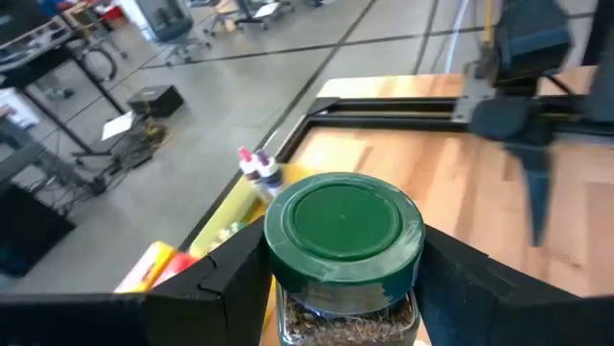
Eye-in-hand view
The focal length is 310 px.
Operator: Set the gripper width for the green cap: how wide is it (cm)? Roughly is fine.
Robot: Side to side, the width of the green cap is about 4 cm.
